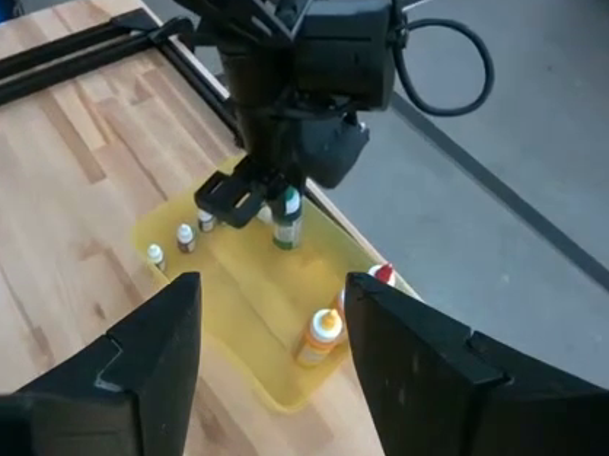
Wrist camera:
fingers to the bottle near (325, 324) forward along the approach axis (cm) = 27.2
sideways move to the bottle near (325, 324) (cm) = right: 6.9
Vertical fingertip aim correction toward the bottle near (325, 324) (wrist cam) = down
